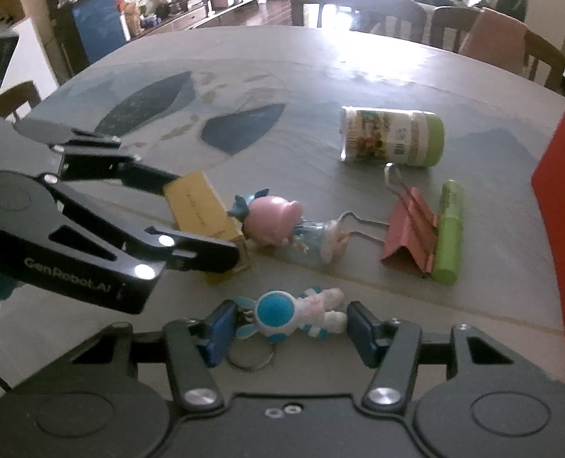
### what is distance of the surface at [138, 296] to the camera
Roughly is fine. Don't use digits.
Ninety-four millimetres.

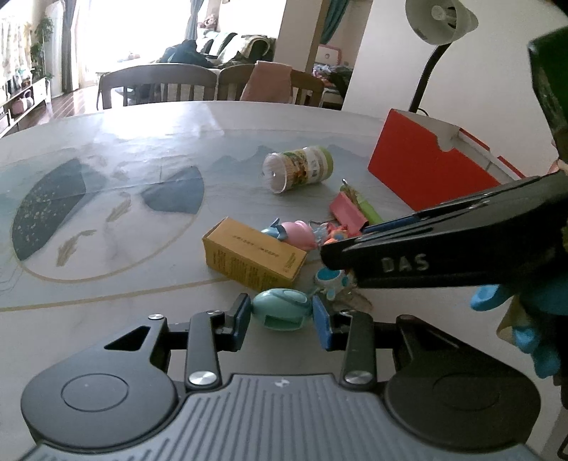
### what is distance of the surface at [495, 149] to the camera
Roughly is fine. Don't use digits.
Five hundred forty-five millimetres.

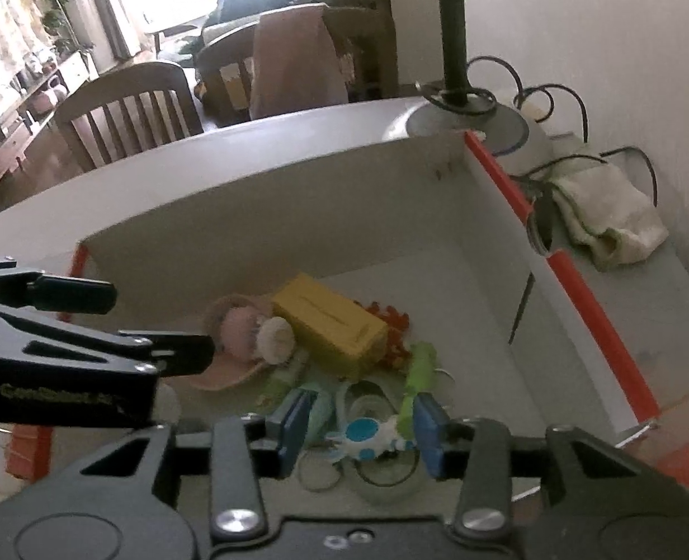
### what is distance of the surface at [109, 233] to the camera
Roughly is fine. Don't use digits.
Two hundred forty-three millimetres.

